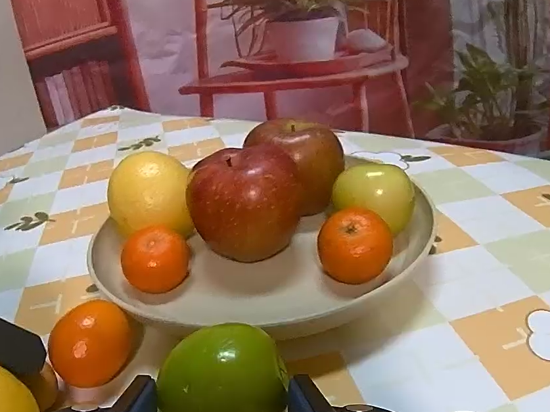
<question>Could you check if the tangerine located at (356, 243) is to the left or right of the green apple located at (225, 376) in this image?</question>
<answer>Right</answer>
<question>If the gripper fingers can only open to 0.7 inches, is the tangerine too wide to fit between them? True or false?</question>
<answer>True</answer>
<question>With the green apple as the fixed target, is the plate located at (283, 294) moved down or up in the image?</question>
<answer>Down</answer>
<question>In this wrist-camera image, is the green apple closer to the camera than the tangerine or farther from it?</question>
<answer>Closer</answer>
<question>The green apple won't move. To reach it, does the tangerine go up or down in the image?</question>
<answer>Down</answer>
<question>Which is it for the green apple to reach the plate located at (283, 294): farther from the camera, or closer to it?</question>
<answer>Farther</answer>
